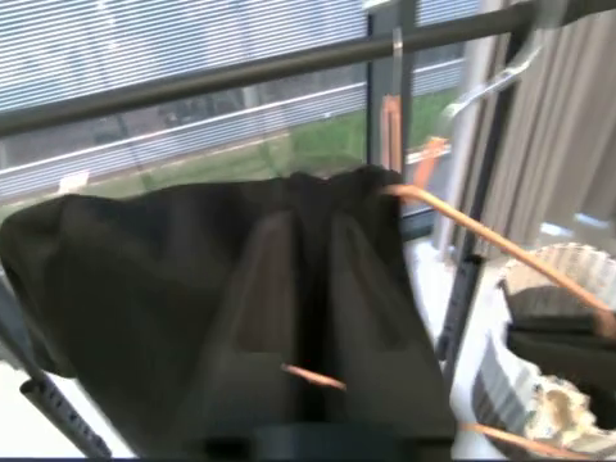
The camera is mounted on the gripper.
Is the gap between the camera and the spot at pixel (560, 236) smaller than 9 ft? yep
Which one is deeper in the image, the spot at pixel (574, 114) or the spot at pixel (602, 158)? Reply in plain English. The spot at pixel (602, 158) is farther.
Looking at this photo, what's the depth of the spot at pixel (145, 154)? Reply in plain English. It's about 4.3 ft away.
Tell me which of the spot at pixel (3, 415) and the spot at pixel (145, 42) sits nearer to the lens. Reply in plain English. The nearer one is the spot at pixel (145, 42).
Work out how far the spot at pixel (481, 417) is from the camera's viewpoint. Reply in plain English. Roughly 3.8 ft.
